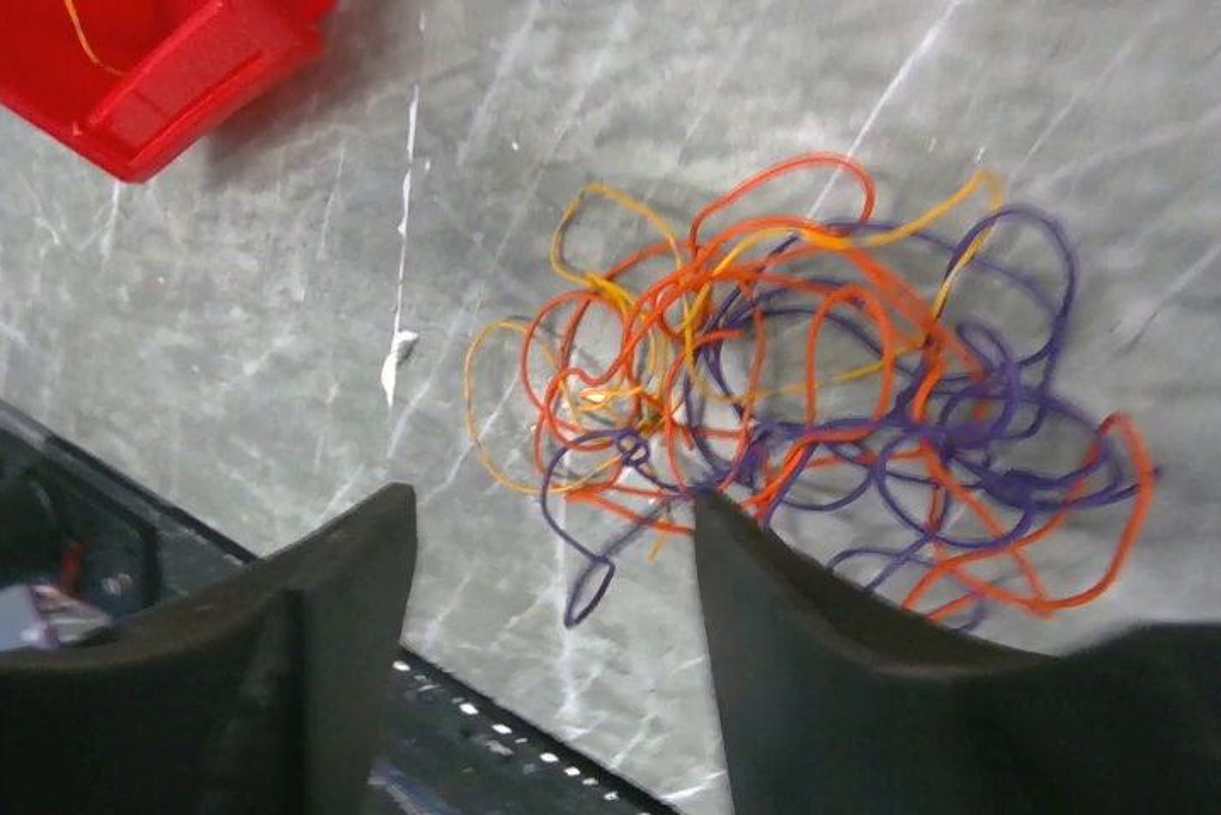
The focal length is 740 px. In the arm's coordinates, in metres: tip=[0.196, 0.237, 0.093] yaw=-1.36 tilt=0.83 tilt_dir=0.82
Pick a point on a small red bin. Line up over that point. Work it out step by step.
Small red bin: pixel (203, 51)
Where the gripper would land: (710, 417)
Offset right in the picture ≈ -0.158 m
Offset up in the picture ≈ 0.111 m
Picture right, in the arm's axes = (cos(yaw), sin(yaw)) = (cos(-1.36), sin(-1.36)) = (0.209, -0.978)
Picture up, in the arm's axes = (-sin(yaw), cos(yaw)) = (0.978, 0.209)
Move = offset right * picture right + offset up * picture up = -0.158 * (0.209, -0.978) + 0.111 * (0.978, 0.209) = (0.076, 0.178) m
Target = tip + move = (0.196, 0.237) + (0.076, 0.178) = (0.272, 0.415) m
Length of the move = sqrt(0.076^2 + 0.178^2) = 0.194 m
Lined up to begin with (within 0.02 m)? 0.194 >= 0.02, so no
